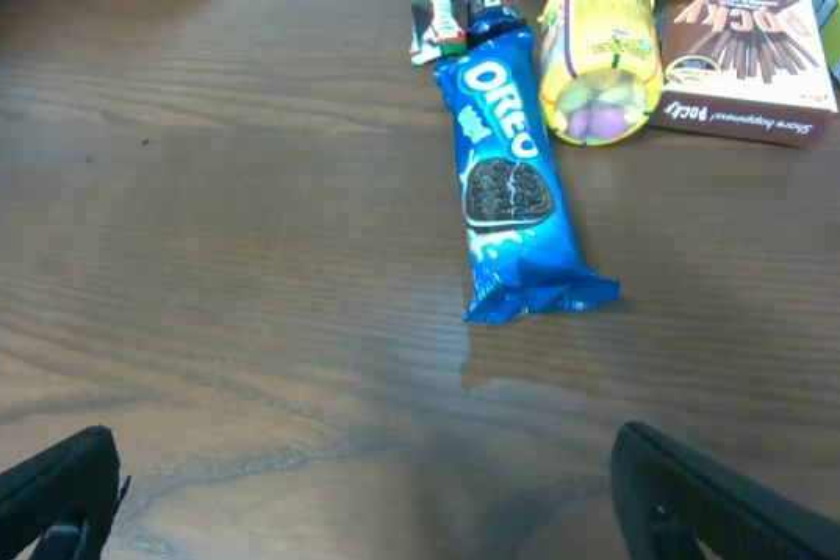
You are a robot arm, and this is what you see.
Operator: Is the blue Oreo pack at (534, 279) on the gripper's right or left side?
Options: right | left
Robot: right
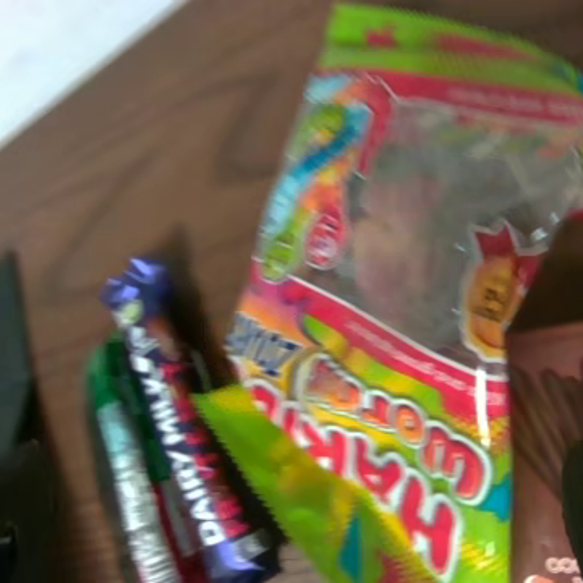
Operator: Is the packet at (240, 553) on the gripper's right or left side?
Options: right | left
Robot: left
